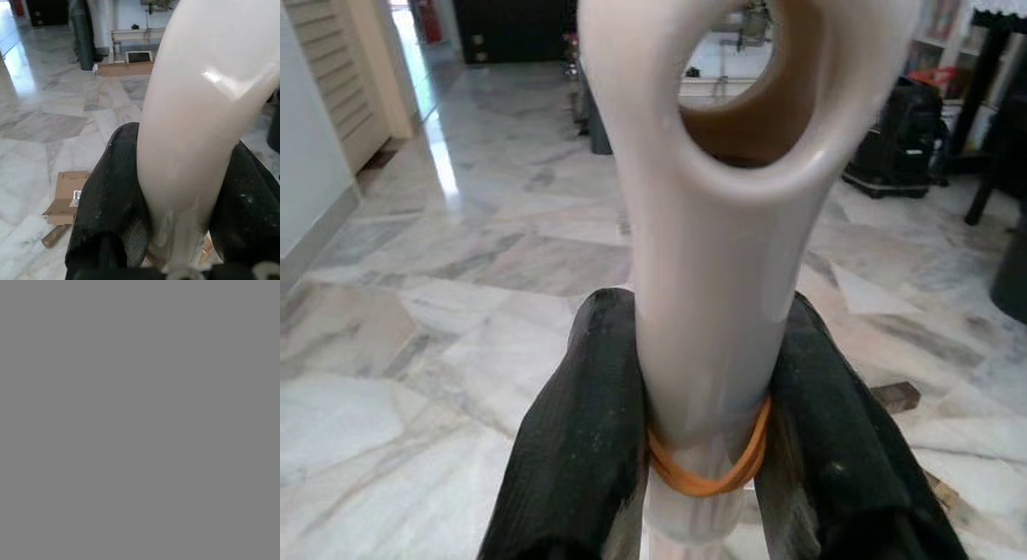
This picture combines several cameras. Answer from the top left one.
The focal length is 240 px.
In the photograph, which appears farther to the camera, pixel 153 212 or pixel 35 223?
pixel 35 223

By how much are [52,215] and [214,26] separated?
0.942m

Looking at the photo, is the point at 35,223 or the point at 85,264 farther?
the point at 35,223

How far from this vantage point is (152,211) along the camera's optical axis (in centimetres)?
6.4

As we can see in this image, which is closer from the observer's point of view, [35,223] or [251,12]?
[251,12]

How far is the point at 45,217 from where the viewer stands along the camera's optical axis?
945 millimetres

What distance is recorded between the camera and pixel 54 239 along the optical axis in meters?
0.848

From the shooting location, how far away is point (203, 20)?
6.7cm

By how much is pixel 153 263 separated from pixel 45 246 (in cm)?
90.5

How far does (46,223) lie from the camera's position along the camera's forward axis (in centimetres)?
92.6

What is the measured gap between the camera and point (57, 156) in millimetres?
1231

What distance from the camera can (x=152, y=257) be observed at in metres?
0.074

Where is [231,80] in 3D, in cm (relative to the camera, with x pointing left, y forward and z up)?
(-2.7, 6.8, 1.7)

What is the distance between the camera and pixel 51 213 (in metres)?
0.905

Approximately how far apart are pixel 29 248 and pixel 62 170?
15.05 inches

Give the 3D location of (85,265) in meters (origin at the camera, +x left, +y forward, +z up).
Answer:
(0.017, 0.073, -0.039)

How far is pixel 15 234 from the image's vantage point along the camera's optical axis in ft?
2.925

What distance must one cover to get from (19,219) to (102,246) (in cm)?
102.3

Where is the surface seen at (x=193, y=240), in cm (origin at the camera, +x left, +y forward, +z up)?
(-1.6, 7.1, -3.0)

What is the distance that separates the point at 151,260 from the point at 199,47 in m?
0.067
